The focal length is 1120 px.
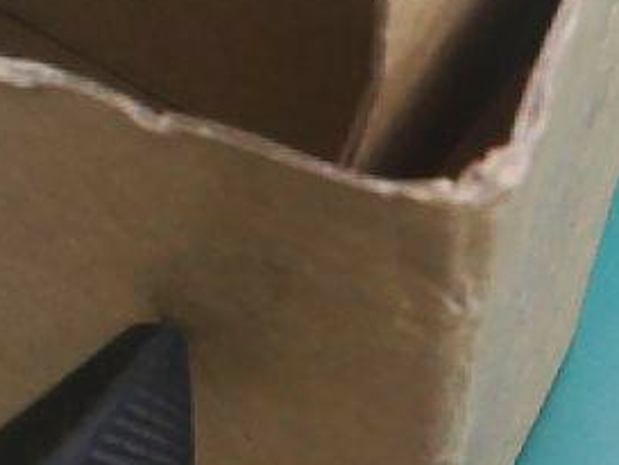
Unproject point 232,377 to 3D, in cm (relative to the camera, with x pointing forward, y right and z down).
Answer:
(12.9, -0.8, 1.6)

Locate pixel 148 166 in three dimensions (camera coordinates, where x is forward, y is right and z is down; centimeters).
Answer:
(10.5, -1.4, -0.6)

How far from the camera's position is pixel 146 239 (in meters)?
0.115

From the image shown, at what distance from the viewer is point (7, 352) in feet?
0.497

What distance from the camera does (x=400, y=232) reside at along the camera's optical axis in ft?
0.315

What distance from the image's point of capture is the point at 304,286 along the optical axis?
109 mm

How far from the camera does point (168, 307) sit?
12.4 centimetres

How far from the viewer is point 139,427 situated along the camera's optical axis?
0.108 m

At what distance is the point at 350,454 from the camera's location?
0.132 meters

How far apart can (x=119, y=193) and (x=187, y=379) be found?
2.3 cm

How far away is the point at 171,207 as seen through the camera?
4.27 inches

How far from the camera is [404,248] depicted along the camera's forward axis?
0.098 m

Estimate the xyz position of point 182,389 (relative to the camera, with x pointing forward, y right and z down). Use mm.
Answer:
(121, -13, 16)

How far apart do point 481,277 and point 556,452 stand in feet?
0.617
